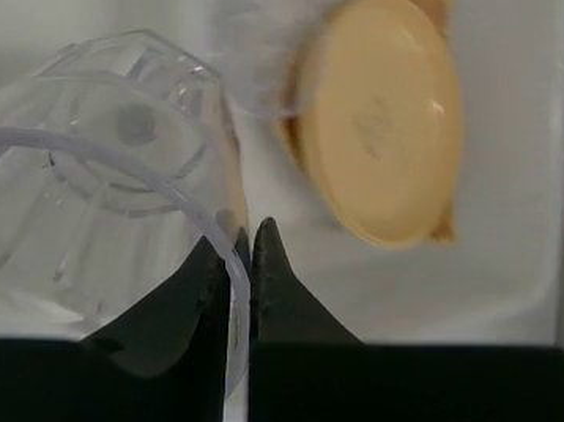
tan plate in frame: yes
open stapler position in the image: not in the image
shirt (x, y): no shirt visible
